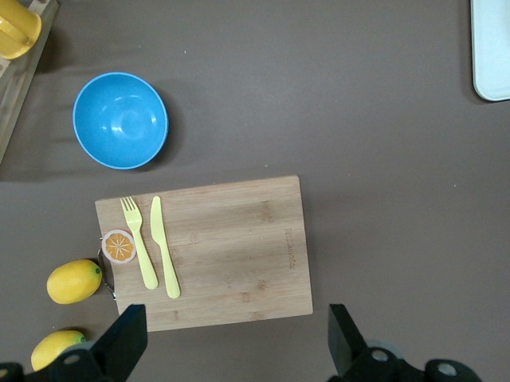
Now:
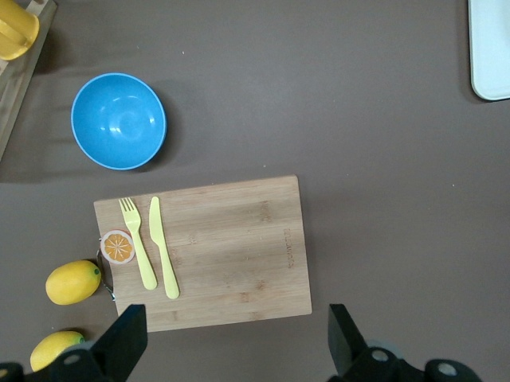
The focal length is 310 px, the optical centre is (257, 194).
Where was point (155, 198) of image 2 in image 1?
[157, 198]
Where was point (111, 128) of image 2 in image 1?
[113, 127]
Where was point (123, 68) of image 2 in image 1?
[125, 67]
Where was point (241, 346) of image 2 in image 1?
[241, 346]
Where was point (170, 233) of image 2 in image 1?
[171, 233]
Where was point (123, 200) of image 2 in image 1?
[125, 199]
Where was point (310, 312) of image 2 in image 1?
[311, 312]
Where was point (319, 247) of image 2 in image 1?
[321, 247]
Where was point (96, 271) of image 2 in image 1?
[97, 271]
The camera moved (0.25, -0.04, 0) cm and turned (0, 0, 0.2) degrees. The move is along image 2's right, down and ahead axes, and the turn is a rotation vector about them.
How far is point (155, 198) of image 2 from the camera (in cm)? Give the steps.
Same point in image 1: (157, 198)
Lens distortion: small
With the camera's turn undone = (157, 198) rotated by (0, 0, -0.2) degrees = (157, 198)
Shift in x = 157 − 155 = 2 px, too small to triangulate
Depth by eye ≈ 49.3 cm
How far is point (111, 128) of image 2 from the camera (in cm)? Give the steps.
Same point in image 1: (113, 127)
Lens distortion: small
With the camera's turn undone = (113, 127) rotated by (0, 0, -0.2) degrees = (113, 128)
Shift in x = 113 − 111 = 2 px, too small to triangulate
Depth by eye ≈ 47.5 cm
